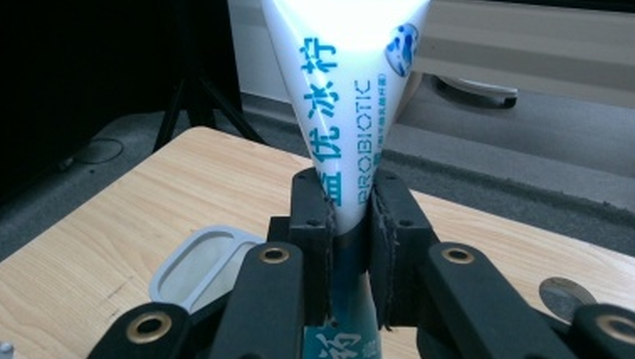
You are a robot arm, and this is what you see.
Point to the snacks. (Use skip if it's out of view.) skip
Now find how far the small round metal disc seen at (563, 296) is from point (471, 51). Answer in cm. Round it. (Use skip if it's out of view.) 105 centimeters.
